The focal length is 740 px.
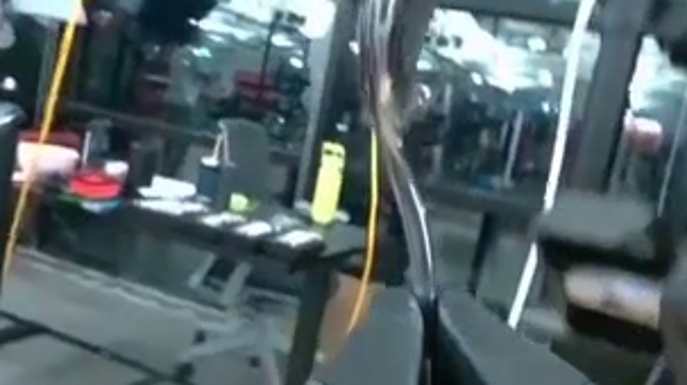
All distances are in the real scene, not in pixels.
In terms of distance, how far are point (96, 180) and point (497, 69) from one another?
1.982 m

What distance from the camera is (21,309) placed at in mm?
3189

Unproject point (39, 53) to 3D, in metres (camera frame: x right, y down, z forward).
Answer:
(-1.462, -0.670, 3.509)

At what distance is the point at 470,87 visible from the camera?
3450mm

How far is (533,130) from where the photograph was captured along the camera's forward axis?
3386mm

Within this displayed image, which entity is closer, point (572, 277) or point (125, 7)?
point (572, 277)

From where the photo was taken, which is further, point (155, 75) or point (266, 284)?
point (155, 75)

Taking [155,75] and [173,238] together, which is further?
[155,75]

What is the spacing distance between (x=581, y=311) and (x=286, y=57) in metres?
3.320

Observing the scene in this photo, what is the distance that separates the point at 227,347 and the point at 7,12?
1.968 m

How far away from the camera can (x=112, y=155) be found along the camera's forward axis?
2.367 metres

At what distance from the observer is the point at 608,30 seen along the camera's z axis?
2.593 feet

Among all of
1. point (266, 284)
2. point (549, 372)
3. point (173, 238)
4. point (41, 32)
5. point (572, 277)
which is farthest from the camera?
point (41, 32)

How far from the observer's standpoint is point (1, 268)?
190.8 cm

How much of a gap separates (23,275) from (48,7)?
1.315 m

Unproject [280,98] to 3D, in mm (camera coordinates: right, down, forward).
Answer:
(-302, -444, 3476)

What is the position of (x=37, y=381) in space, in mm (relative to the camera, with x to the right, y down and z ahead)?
(-1096, 677, 2599)

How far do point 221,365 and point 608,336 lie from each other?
9.514 feet

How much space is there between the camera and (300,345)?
2274 mm

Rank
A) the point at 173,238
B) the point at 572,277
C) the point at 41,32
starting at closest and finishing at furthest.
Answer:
the point at 572,277 < the point at 173,238 < the point at 41,32

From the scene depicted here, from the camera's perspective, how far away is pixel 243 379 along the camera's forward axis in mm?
2910

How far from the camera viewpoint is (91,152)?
2.289 metres

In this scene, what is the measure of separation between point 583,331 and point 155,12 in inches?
142.00
